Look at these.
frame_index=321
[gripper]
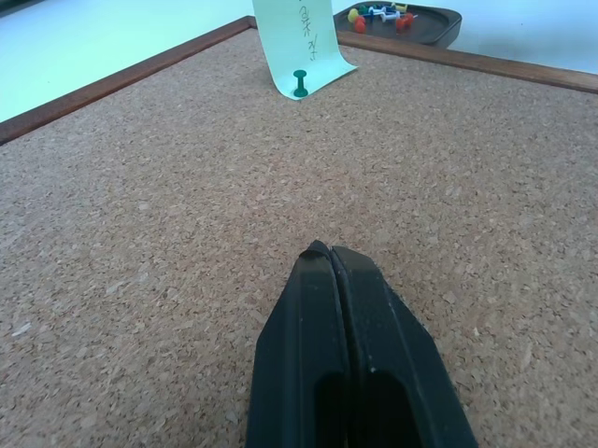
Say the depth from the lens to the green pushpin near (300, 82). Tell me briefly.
The green pushpin near (300, 82) sits 0.190 m from the camera.

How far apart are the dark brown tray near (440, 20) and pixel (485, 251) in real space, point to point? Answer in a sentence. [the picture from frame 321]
The 3D distance between the dark brown tray near (440, 20) and pixel (485, 251) comes to 0.224 m.

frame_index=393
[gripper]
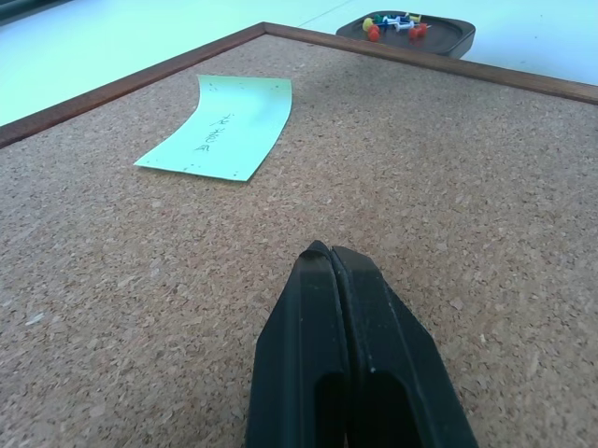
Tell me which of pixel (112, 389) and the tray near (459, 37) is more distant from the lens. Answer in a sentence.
Looking at pixel (112, 389) and the tray near (459, 37), the one further back is the tray near (459, 37).

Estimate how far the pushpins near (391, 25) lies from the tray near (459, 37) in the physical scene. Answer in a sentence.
The segment joining the tray near (459, 37) and the pushpins near (391, 25) has a length of 0.054 m.

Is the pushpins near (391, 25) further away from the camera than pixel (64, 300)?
yes

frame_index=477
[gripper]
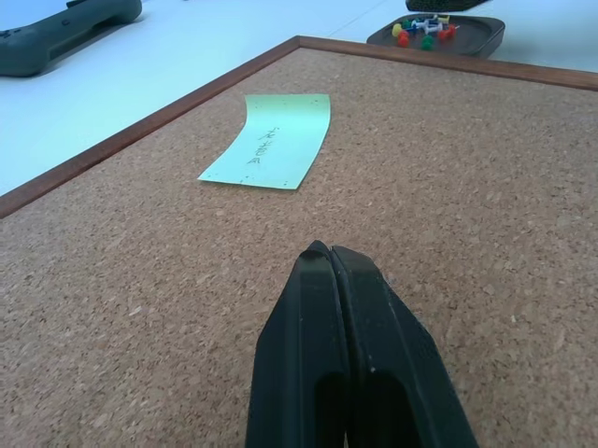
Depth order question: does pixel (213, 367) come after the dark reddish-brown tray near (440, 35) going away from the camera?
no

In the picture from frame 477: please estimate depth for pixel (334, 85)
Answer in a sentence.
Relative to the camera, pixel (334, 85) sits at a depth of 0.238 m.

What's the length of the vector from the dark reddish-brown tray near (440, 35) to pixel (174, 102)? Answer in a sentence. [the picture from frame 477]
distance from the dark reddish-brown tray near (440, 35) to pixel (174, 102) is roughly 0.203 m

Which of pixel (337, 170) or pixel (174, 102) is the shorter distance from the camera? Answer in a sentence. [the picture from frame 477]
Out of pixel (337, 170) and pixel (174, 102), closest to the camera is pixel (337, 170).

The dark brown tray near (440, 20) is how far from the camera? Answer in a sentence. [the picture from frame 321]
The dark brown tray near (440, 20) sits 0.264 m from the camera.

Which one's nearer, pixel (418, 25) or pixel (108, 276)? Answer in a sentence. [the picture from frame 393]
Comparing pixel (418, 25) and pixel (108, 276), the smaller distance from the camera belongs to pixel (108, 276).

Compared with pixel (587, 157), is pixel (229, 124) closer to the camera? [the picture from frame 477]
no

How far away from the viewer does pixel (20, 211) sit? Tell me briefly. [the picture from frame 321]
The depth of pixel (20, 211) is 0.137 m.

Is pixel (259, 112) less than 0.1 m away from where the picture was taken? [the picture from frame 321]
no

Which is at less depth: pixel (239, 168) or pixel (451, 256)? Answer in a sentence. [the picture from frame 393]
In the depth comparison of pixel (239, 168) and pixel (451, 256), the closer one is pixel (451, 256).

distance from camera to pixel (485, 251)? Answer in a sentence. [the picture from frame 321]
Relative to the camera, pixel (485, 251) sits at a depth of 0.113 m.

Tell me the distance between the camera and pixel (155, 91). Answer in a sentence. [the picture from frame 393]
The estimated depth of pixel (155, 91) from the camera is 0.213 m.

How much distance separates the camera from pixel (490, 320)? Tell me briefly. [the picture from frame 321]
Looking through the camera, pixel (490, 320) is about 0.097 m away.

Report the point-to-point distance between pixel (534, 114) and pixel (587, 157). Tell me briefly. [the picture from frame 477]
The distance separating pixel (534, 114) and pixel (587, 157) is roughly 0.040 m.

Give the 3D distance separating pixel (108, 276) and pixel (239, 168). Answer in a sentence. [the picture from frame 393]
Taking depth into account, pixel (108, 276) and pixel (239, 168) are 0.065 m apart.

